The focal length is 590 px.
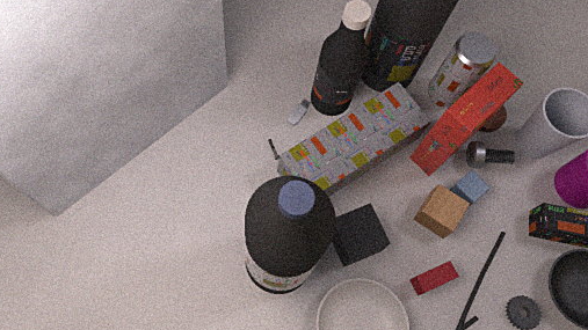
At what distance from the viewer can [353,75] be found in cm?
75.1

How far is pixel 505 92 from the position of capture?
27.89 inches

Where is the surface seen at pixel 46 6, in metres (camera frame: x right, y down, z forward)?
(-0.201, -0.129, 0.458)

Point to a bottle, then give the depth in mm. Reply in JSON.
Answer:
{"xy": [415, 5], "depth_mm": 674}

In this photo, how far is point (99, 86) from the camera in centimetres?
61.0

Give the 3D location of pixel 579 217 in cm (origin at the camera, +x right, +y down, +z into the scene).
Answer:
(36.4, 6.5, 80.1)

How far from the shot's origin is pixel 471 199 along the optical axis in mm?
809

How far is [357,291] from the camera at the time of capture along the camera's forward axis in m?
0.783

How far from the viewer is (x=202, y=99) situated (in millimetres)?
838

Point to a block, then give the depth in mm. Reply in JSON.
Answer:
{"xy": [470, 188], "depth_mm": 814}

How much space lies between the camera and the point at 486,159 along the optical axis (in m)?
0.838

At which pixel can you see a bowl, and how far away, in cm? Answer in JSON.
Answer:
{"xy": [362, 327], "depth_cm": 77.5}

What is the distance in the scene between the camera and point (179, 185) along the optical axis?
81.7cm
